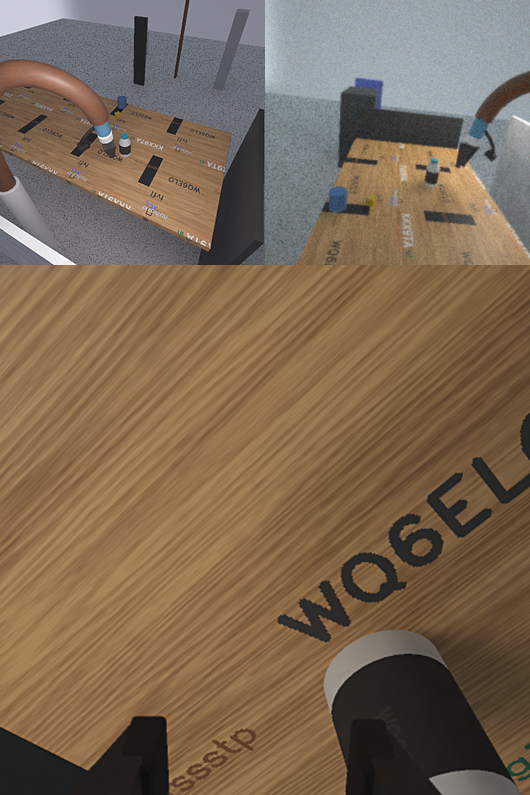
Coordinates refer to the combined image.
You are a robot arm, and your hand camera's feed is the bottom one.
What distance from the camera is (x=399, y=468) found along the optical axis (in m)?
0.20

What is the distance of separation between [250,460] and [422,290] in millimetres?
74

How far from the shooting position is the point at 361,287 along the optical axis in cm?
16.6

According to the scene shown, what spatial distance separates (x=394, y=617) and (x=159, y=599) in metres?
0.10

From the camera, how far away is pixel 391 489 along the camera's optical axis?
0.20 metres

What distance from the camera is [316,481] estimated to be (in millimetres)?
195

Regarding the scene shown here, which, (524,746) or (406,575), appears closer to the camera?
(406,575)

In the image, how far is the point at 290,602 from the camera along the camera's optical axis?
0.721ft

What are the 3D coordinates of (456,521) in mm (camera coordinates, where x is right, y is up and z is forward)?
(73, 3, 211)

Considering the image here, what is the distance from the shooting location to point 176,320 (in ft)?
0.54

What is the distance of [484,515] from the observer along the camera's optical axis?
21.1 centimetres

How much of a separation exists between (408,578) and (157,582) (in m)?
0.10

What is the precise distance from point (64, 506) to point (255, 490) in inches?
2.53

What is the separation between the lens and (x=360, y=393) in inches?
7.16

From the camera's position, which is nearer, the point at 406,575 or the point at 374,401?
the point at 374,401

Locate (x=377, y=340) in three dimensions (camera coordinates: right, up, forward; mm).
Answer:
(35, 59, 174)

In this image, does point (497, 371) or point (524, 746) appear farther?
point (524, 746)
